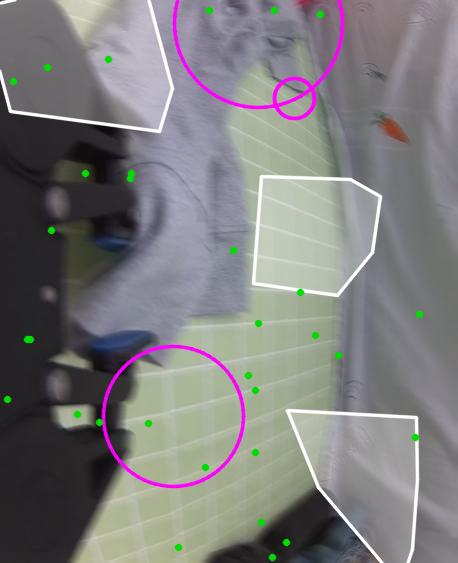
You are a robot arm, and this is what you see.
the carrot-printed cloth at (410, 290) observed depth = 43.7 centimetres
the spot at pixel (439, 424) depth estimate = 35.1 centimetres
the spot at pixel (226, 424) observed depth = 30.4 centimetres
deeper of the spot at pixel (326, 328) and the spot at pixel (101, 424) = the spot at pixel (326, 328)
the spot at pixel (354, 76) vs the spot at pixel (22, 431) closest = the spot at pixel (22, 431)
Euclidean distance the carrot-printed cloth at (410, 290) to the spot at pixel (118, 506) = 48.5 centimetres
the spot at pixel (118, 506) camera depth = 20.9 centimetres
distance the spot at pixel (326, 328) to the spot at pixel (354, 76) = 47.9 centimetres
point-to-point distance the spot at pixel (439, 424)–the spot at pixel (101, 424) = 47.7 centimetres
